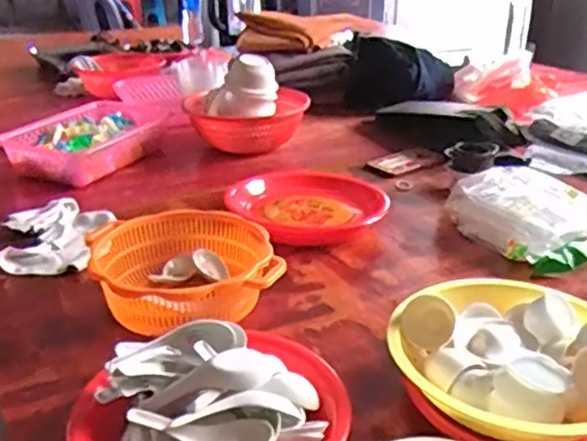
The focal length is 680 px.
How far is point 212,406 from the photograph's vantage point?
60.8 cm

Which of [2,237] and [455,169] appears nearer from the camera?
[2,237]

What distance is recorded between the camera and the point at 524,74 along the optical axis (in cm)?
170.1

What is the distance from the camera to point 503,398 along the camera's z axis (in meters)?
0.63

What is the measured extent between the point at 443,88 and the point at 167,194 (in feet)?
2.48

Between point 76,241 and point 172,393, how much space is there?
458 millimetres

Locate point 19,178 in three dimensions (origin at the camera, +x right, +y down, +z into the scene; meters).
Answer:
(-0.509, -0.078, 1.275)

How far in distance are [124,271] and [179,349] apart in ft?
0.94

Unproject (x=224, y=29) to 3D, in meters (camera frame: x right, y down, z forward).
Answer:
(-0.244, -0.673, 2.409)

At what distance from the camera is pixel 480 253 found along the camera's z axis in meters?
1.02

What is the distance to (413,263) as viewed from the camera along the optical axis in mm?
986

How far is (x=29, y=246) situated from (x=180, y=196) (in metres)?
0.30

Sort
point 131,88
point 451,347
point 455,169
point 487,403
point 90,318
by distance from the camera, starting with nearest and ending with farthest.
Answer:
point 487,403 < point 451,347 < point 90,318 < point 455,169 < point 131,88

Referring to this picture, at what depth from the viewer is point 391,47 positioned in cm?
163.3

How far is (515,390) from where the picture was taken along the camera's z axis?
634 millimetres

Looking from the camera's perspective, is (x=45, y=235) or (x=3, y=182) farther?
(x=3, y=182)

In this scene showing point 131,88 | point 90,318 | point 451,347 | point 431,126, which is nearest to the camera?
point 451,347

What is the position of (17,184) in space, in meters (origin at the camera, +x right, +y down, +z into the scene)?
(-0.512, -0.067, 1.276)

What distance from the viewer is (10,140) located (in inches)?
52.26

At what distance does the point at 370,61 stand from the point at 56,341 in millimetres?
1088

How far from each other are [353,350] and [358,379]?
0.05 m

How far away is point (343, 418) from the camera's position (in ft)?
2.16

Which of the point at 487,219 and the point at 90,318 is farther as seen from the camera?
the point at 487,219
